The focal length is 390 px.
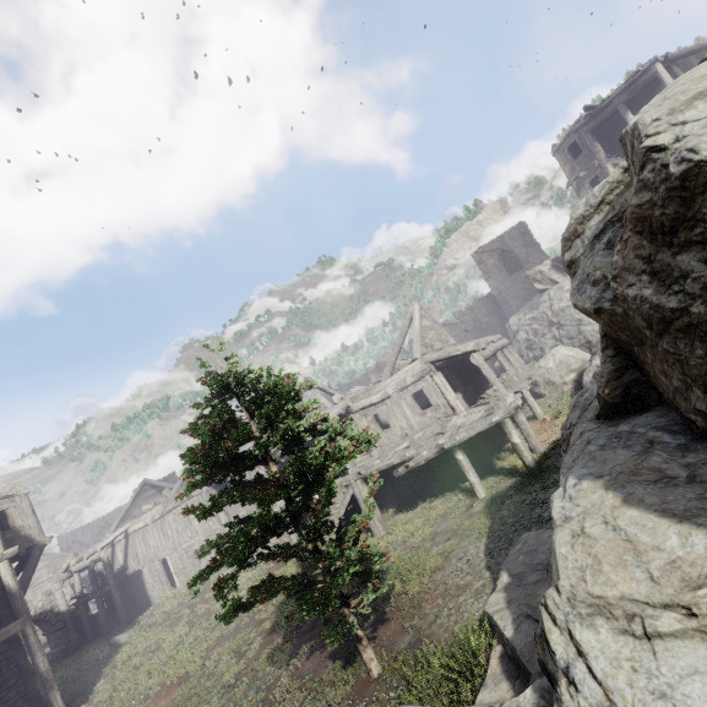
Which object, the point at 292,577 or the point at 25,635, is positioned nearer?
the point at 292,577

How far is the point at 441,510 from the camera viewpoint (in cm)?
1555

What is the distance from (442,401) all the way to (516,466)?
13.1 feet

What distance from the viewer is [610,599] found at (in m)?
3.78

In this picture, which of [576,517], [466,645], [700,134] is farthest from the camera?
[466,645]

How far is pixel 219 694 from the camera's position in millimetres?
11781

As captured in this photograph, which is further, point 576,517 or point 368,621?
point 368,621

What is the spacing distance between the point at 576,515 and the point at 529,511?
804 cm

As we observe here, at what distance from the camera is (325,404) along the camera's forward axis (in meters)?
38.9

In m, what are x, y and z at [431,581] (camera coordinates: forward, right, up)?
(11.15, 2.21, -6.39)

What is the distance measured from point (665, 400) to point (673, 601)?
2480 mm

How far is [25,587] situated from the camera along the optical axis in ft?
61.5

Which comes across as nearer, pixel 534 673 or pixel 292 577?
pixel 534 673

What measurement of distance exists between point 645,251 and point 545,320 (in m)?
23.8

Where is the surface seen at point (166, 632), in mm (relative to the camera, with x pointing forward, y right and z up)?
(20223, -9312, -13895)

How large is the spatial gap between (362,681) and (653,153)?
10831 millimetres

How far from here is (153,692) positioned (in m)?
14.6

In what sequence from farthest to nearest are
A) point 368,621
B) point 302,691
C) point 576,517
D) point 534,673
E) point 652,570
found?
point 368,621
point 302,691
point 534,673
point 576,517
point 652,570

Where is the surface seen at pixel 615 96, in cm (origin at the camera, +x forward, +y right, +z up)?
(2273, 1580, 1549)

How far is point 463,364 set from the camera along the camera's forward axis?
70.4 ft

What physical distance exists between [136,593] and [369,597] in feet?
96.3

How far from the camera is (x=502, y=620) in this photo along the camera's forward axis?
6630 mm

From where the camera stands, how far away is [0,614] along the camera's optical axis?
17677 mm
